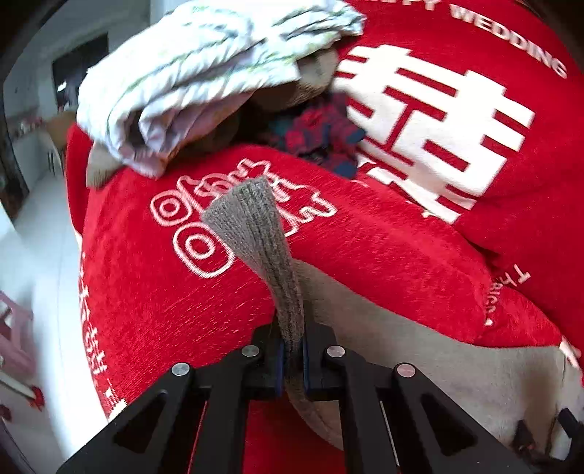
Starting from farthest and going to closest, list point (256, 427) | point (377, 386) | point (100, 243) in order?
1. point (100, 243)
2. point (256, 427)
3. point (377, 386)

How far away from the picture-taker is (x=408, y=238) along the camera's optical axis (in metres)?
0.239

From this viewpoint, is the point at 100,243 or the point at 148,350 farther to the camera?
the point at 100,243

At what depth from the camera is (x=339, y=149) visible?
0.332 meters

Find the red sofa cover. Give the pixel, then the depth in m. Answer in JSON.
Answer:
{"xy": [383, 237], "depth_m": 0.231}

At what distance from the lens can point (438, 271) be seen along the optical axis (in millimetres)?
214

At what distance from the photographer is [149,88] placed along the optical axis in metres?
0.163

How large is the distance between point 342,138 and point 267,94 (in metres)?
0.138

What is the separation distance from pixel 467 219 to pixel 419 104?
0.648 feet

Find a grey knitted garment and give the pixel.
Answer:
[420,339]

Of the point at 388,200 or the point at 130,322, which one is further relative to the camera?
the point at 388,200

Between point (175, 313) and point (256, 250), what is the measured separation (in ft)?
0.431

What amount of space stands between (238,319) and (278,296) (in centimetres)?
9.7

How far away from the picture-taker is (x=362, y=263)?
0.685 feet

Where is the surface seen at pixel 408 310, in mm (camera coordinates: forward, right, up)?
(183, 105, -56)

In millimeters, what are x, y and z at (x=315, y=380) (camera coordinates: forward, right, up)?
(68, 7, -45)

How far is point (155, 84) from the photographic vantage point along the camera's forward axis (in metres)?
0.165

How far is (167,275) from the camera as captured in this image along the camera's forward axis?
0.182 m

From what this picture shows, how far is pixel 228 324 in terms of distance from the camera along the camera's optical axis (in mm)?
160
